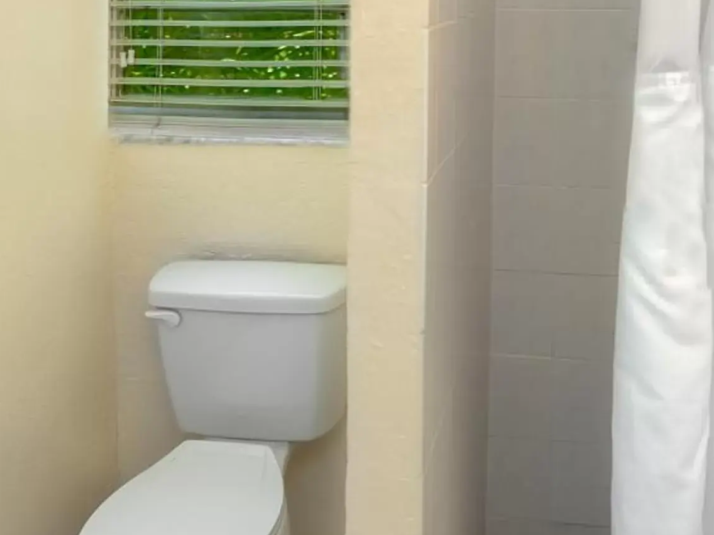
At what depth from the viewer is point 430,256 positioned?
121 centimetres

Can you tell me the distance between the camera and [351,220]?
1.19 meters

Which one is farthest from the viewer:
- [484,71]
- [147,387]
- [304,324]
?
[147,387]

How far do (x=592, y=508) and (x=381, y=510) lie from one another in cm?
99

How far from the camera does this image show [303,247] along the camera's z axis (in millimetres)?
2232

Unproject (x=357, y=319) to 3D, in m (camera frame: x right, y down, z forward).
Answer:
(0.01, 0.06, 1.21)

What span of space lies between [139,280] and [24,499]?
532 mm

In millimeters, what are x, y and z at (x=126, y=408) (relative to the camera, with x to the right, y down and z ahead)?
(-535, 336, 2455)

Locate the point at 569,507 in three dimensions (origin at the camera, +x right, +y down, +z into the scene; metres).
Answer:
(0.48, 0.54, 2.09)

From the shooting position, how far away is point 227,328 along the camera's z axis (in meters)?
2.09

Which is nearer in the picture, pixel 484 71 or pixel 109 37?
pixel 484 71

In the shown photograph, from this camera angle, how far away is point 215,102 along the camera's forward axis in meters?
2.28

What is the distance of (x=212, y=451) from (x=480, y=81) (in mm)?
979

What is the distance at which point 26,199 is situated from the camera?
81.0 inches

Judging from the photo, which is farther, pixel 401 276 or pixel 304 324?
pixel 304 324

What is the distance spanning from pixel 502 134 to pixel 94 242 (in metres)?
0.98

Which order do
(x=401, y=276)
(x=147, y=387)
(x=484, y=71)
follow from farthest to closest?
(x=147, y=387) > (x=484, y=71) > (x=401, y=276)

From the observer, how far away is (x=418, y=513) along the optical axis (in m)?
1.24

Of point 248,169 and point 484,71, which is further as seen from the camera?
point 248,169

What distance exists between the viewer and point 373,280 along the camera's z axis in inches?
46.9

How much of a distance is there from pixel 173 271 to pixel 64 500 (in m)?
0.57

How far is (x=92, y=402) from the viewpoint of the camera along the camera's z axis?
7.75 feet

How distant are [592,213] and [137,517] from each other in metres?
1.06
